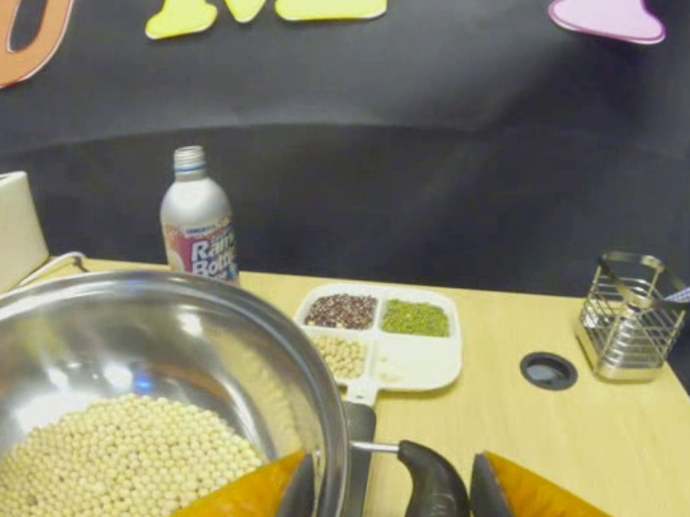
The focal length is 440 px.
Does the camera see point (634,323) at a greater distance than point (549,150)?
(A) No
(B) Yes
A
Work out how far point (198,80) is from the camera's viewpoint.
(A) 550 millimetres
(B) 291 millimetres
A
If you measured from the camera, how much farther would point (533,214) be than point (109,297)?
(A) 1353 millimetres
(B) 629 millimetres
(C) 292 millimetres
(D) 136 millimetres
C
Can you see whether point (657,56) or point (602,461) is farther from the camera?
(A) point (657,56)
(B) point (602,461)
A
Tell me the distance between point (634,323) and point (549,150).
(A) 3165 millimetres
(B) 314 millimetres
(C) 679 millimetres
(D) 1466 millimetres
B
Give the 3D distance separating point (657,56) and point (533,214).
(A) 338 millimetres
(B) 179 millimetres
A
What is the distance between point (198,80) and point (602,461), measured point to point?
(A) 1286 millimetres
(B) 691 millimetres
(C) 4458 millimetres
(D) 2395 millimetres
B
